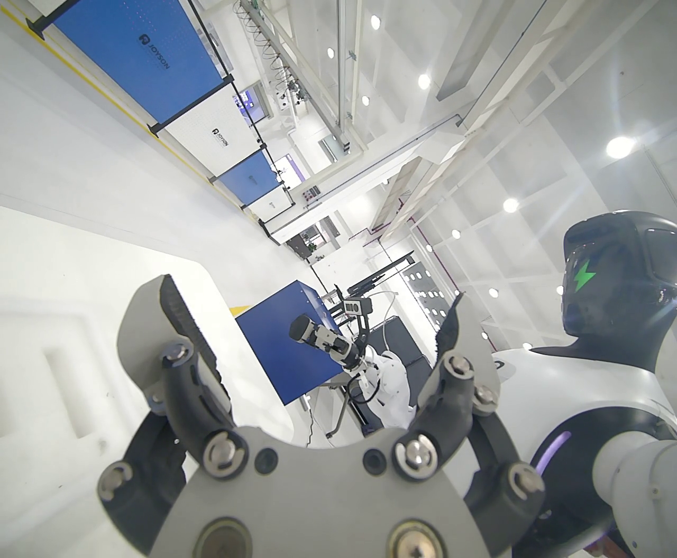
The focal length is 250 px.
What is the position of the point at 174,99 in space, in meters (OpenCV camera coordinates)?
(-1.690, -2.083, 2.719)

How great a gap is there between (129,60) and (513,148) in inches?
209.79

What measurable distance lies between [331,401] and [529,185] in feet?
15.269

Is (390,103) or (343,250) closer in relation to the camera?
(390,103)

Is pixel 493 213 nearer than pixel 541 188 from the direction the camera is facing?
No

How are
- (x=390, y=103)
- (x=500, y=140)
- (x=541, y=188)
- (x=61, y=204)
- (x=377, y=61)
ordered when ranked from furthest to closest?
(x=390, y=103), (x=377, y=61), (x=500, y=140), (x=541, y=188), (x=61, y=204)

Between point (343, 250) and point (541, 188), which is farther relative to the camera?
point (343, 250)

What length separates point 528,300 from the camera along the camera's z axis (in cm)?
492.6

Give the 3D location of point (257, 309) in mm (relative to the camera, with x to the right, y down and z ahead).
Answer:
(-272, 109, 1042)

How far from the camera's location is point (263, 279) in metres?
3.712

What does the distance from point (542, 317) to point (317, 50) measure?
708.5 centimetres

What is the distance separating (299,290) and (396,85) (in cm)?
544.6

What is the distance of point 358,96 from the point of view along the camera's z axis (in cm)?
532.3

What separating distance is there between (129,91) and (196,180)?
118.7cm

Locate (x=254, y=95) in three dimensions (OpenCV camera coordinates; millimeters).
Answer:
(-1566, -4209, 5504)

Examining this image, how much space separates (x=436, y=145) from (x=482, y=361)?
18.607 ft

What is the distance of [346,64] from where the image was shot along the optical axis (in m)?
4.721

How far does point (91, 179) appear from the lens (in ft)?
4.786

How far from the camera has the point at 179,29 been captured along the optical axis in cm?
214.8

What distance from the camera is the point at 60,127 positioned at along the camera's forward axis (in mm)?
1389

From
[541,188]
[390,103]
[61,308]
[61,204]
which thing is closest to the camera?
[61,308]

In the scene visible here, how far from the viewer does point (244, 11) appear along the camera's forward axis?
4391 mm

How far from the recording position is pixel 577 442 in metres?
0.278
